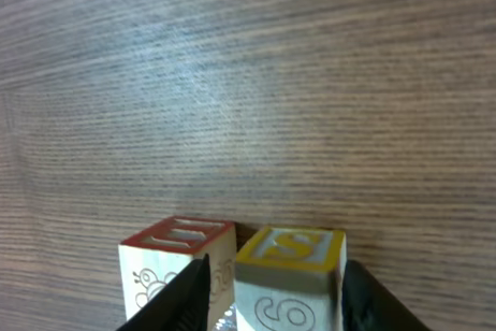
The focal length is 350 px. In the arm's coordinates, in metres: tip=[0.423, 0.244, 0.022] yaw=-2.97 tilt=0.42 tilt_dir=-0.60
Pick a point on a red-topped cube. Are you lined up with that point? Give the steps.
Red-topped cube: at (166, 262)
Going straight down, the gripper lands at: (275, 276)
Offset right in the image ≈ -0.036 m
Offset up in the image ≈ -0.003 m
Image right, in the arm's axes = (cos(yaw), sin(yaw)) = (cos(-2.97), sin(-2.97)) = (-0.985, -0.171)
Image up, in the arm's axes = (-sin(yaw), cos(yaw)) = (0.171, -0.985)
Move = offset right × image right + offset up × image up = -0.036 × (-0.985, -0.171) + (-0.003) × (0.171, -0.985) = (0.035, 0.009) m
New position = tip + move = (0.423, 0.244) + (0.035, 0.009) = (0.458, 0.253) m
Length of the move = √(0.035² + 0.009²) = 0.036 m
Lined up (within 0.02 m)? 0.036 ≥ 0.02, so no
